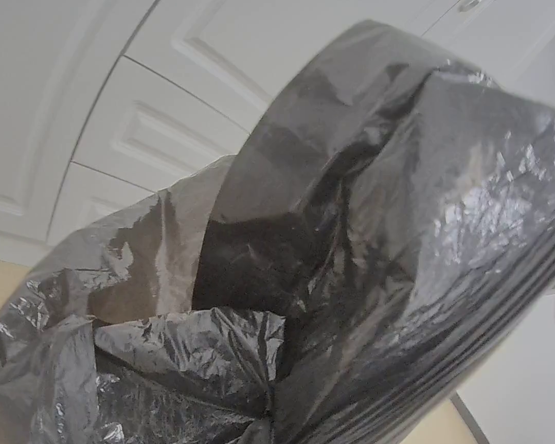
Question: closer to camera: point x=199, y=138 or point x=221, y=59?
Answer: point x=221, y=59

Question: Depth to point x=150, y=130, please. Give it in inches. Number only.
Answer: 16.6

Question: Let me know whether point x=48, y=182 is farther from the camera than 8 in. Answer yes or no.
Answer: Yes

